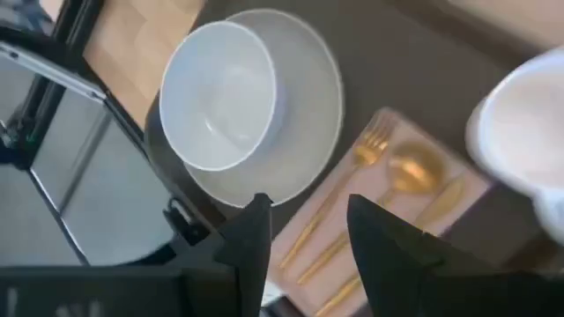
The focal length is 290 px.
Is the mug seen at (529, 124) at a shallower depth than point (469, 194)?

yes

